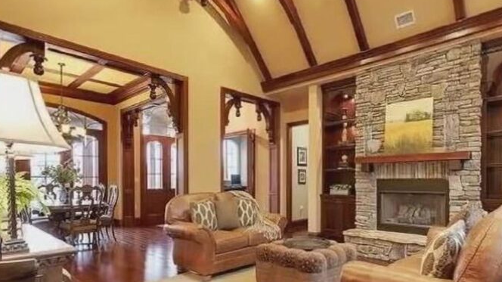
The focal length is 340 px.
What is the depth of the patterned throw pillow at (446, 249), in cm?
199.0
